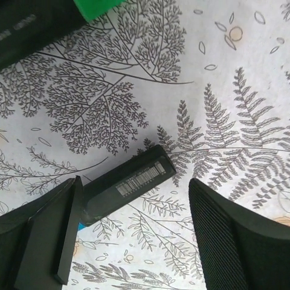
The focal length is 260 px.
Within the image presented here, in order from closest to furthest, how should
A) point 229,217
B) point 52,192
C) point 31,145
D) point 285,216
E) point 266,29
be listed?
point 229,217, point 52,192, point 266,29, point 31,145, point 285,216

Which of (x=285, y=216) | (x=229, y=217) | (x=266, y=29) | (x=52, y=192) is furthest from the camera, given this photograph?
(x=285, y=216)

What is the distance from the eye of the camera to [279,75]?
0.506ft

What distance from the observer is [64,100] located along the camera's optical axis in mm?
155

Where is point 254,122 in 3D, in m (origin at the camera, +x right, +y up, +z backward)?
(0.069, 0.014, -0.166)

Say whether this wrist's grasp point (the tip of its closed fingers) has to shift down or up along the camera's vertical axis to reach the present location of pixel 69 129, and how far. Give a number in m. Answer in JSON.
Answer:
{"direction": "up", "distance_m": 0.030}

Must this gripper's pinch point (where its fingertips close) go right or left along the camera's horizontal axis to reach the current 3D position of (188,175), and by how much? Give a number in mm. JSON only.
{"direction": "right", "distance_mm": 36}

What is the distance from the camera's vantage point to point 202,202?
116mm

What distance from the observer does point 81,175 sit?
0.18m

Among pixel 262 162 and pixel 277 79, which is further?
pixel 262 162

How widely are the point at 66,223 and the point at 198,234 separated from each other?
0.06 meters

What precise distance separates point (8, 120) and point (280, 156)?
7.03 inches

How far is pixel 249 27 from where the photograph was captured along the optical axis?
14.2 cm

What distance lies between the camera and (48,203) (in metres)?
0.10

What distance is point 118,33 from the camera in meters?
0.14

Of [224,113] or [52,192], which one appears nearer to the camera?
[52,192]

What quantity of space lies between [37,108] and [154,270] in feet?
0.53

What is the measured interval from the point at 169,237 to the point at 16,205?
11.8 centimetres

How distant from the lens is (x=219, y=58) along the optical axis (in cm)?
14.9

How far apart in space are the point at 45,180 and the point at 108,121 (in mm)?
63

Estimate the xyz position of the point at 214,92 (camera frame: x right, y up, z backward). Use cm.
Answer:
(4.2, 3.2, -15.7)

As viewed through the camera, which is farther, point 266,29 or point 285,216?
point 285,216

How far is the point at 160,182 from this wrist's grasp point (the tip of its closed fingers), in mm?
27

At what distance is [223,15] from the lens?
0.14 meters

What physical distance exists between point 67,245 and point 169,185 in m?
0.09

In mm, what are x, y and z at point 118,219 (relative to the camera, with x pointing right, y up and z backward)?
(-20, -56, -194)

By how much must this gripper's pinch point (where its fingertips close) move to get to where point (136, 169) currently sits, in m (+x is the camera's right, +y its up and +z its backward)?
(0.001, 0.005, -0.014)
